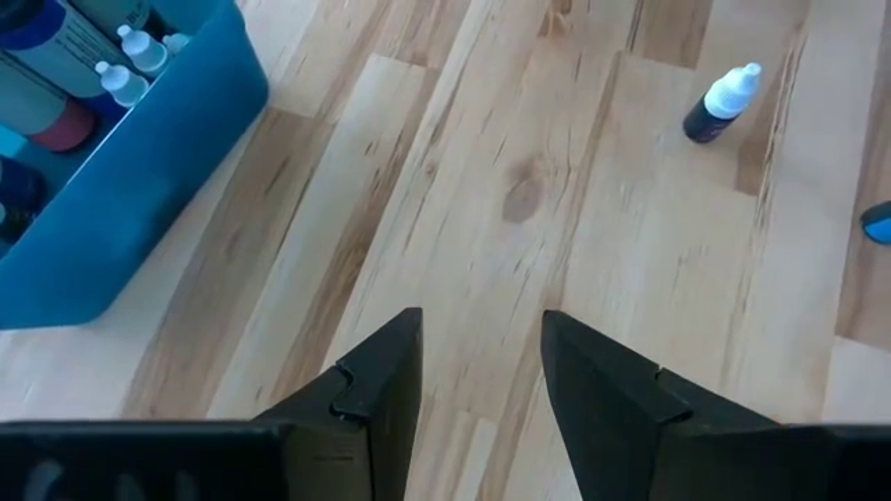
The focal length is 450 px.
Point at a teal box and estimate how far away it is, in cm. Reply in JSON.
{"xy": [75, 258], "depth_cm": 19.4}
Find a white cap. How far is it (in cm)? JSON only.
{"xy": [731, 92], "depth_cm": 19.9}
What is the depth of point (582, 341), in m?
0.09
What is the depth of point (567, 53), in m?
0.25
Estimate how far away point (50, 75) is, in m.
0.21
